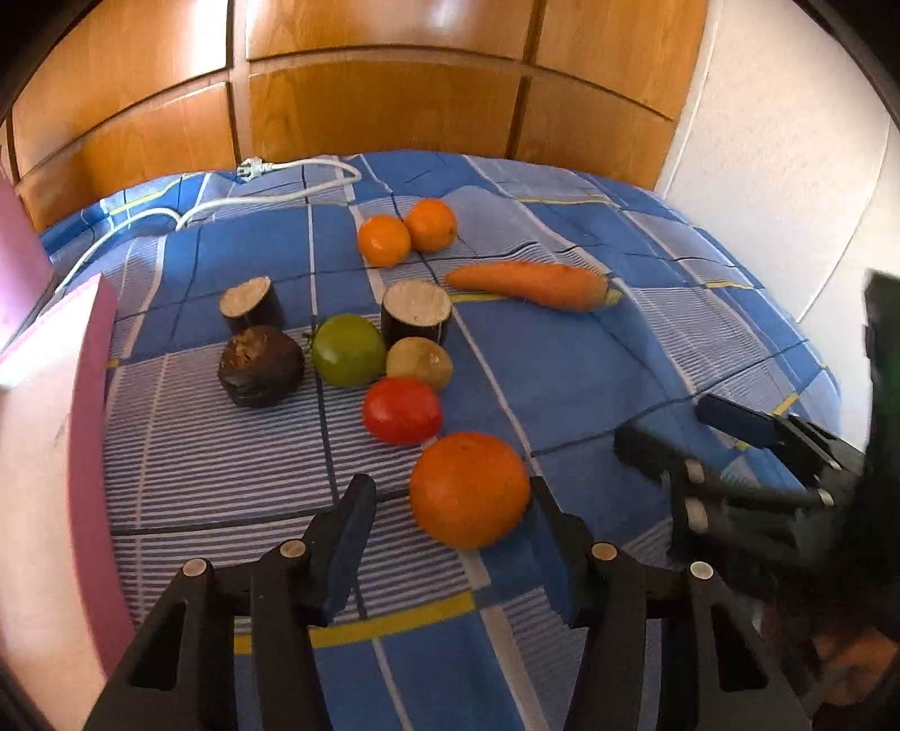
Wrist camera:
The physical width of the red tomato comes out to 3.0 cm.
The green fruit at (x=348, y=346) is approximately 3.2 cm in width.
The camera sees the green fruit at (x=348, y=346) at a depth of 13.8 cm.
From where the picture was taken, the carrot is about 19.4 cm away.
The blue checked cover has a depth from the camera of 9.1 cm.
